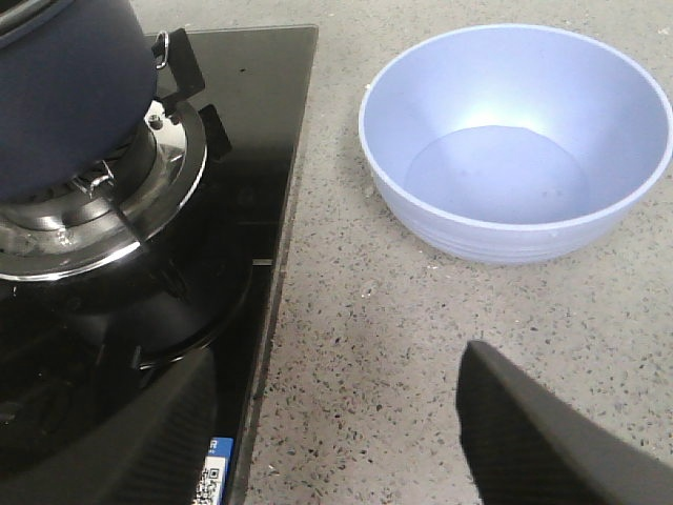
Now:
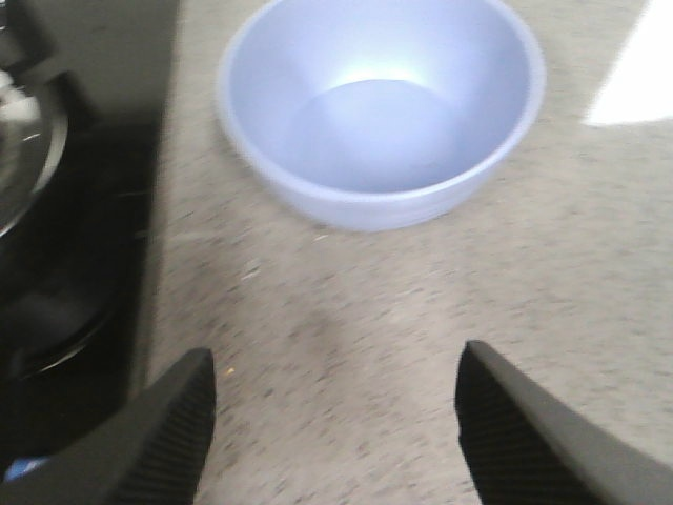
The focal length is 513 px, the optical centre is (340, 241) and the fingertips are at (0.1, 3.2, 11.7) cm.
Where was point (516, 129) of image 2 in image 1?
[648, 180]
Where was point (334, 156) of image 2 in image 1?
[452, 192]
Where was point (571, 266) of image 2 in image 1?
out of view
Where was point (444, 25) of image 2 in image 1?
[571, 79]
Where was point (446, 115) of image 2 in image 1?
[566, 163]
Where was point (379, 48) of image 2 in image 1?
[502, 97]
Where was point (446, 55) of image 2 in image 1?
[570, 106]
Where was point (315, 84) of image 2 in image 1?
[438, 127]
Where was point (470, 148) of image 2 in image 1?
[594, 196]
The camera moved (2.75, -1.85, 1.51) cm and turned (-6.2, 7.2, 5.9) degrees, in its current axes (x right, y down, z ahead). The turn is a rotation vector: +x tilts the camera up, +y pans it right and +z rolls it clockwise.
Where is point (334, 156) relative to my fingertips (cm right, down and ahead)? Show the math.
In image 1: (452, 192)
Lens distortion: small
Corrected for the turn = (452, 192) rotated by (6.2, -7.2, -5.9) degrees = (379, 129)
Disparity in x = 379 − 334 = 45 px
Pixels from centre = 379 − 340 = 39 px
Depth = (focal length × move right − pixels from centre × move ahead) / disparity = (513 × 2.75 − 39 × 1.51) / 45 = (1410.75 − 58.89) / 45 = 1351.86 / 45 = 30.0 cm
Right of the camera = (x − centre x) × depth / focal length = (334 − 340) × 30.0 / 513 = -0.4 cm
Down from the camera = (y − centre y) × depth / focal length = (156 − 241) × 30.0 / 513 = -5.0 cm
Offset = (right, down, depth) − fingertips = (-0.4, -5.0, 30.0) − (0.1, 3.2, 11.7) = (-0.5, -8.2, 18.3) cm
Is that point where the fingertips would close? no
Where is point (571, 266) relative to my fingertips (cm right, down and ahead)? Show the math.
In image 1: out of view, so can't triangulate
Depth by eye ≈ 26.9 cm
Right of the camera = (x − centre x) × depth / focal length = (571 − 340) × 26.9 / 513 = 12.1 cm
Down from the camera = (y − centre y) × depth / focal length = (266 − 241) × 26.9 / 513 = 1.3 cm
Offset = (right, down, depth) − fingertips = (12.1, 1.3, 26.9) − (0.1, 3.2, 11.7) = (12.0, -1.9, 15.2) cm
Is that point where the fingertips would close? no
